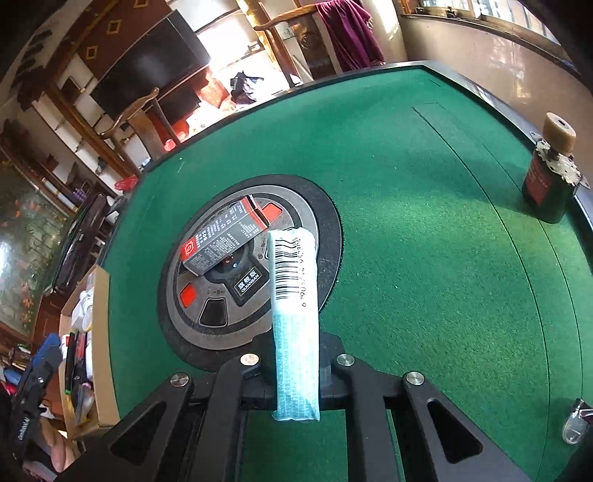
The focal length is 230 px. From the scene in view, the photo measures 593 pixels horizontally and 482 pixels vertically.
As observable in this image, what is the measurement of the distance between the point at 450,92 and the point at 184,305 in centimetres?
52.1

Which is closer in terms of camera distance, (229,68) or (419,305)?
(419,305)

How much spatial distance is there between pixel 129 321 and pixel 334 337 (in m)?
0.31

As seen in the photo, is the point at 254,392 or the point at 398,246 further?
the point at 398,246

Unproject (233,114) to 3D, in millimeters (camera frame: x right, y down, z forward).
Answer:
(-156, -372, 498)

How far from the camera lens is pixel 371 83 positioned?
336mm

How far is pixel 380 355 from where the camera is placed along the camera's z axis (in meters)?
0.13

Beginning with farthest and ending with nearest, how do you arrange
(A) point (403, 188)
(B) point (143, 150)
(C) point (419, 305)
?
(B) point (143, 150)
(A) point (403, 188)
(C) point (419, 305)

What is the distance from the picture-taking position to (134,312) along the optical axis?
265 millimetres

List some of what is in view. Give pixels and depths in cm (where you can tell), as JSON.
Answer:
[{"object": "cork stopper", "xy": [559, 134]}, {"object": "round silver control panel", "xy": [222, 296], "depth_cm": 21.1}, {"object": "flat white-and-teal box", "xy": [295, 314], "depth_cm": 8.1}, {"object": "green felt table", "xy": [426, 277], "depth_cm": 14.6}]

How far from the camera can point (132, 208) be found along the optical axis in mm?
485

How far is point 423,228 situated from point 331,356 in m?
0.14

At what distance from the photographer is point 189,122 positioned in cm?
176.8

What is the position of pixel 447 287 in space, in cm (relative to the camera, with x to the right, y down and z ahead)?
(11.1, 2.2, 13.5)

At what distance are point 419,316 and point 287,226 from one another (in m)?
0.14

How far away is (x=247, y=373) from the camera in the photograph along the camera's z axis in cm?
7.3

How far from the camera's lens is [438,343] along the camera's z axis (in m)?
0.12

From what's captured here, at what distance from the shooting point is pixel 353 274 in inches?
6.76
